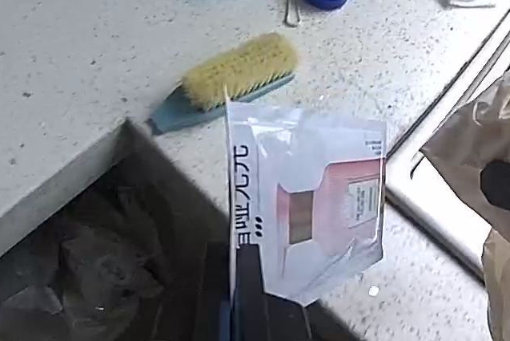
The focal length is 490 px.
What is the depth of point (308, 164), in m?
0.15
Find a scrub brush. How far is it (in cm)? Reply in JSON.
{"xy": [263, 64], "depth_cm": 34.7}
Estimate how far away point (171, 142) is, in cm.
33.8
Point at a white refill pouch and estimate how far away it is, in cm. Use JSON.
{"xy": [307, 172], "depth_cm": 14.6}
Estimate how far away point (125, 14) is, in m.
0.40
